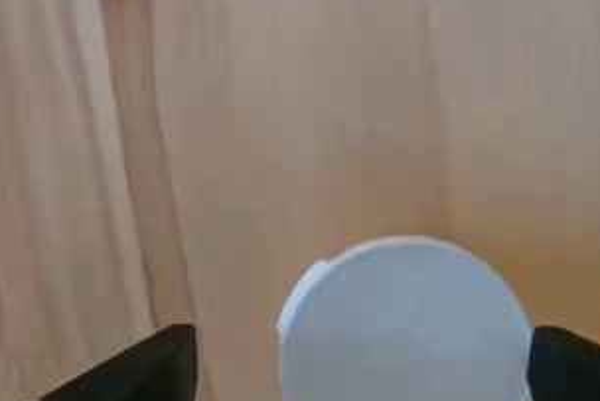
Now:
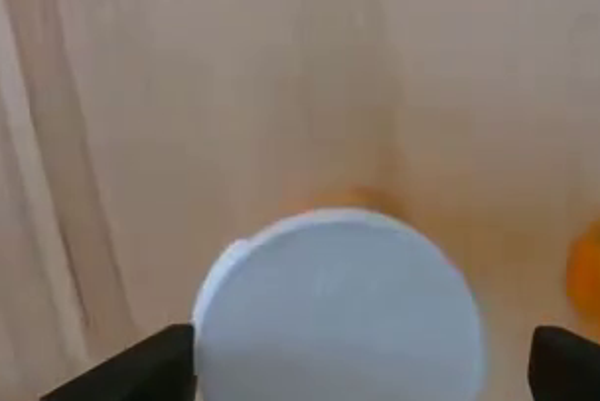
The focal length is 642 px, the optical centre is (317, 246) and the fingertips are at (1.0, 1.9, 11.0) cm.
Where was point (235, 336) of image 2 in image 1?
[317, 352]
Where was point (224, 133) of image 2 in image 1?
[293, 186]
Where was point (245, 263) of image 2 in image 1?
[326, 280]
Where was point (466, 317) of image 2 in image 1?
[519, 338]
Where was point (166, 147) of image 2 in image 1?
[242, 196]
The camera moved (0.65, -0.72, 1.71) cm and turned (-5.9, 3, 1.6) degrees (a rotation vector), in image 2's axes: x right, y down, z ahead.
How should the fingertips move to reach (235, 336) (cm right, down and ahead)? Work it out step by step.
In image 1: (317, 352)
Lens distortion: small
With the camera's turn undone = (317, 352) rotated by (5.9, -3, -1.6) degrees = (286, 286)
Shift in x = 286 - 235 = 51 px
Pixels from centre = 286 - 317 = -31 px
Depth = (focal length × move right - pixels from centre × move ahead) / shift = (642 × 0.65 - (-31) × 1.71) / 51 = (417.3 - (-53.01)) / 51 = 470.31 / 51 = 9.2 cm
Right of the camera = (x - centre x) × depth / focal length = (235 - 317) × 9.2 / 642 = -1.2 cm
Down from the camera = (y - centre y) × depth / focal length = (336 - 246) × 9.2 / 642 = 1.3 cm
Offset = (right, down, depth) - fingertips = (-1.2, 1.3, 9.2) - (1.0, 1.9, 11.0) = (-2.2, -0.6, -1.8) cm
Between the fingers? maybe
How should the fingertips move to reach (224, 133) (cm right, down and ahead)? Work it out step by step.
In image 1: (293, 186)
Lens distortion: small
With the camera's turn undone = (293, 186) rotated by (5.9, -3, -1.6) degrees = (256, 119)
Shift in x = 256 - 224 = 32 px
Pixels from centre = 256 - 317 = -61 px
Depth = (focal length × move right - pixels from centre × move ahead) / shift = (642 × 0.65 - (-61) × 1.71) / 32 = (417.3 - (-104.31)) / 32 = 521.61 / 32 = 16.3 cm
Right of the camera = (x - centre x) × depth / focal length = (224 - 317) × 16.3 / 642 = -2.4 cm
Down from the camera = (y - centre y) × depth / focal length = (133 - 246) × 16.3 / 642 = -2.9 cm
Offset = (right, down, depth) - fingertips = (-2.4, -2.9, 16.3) - (1.0, 1.9, 11.0) = (-3.4, -4.8, 5.3) cm
Between the fingers? no
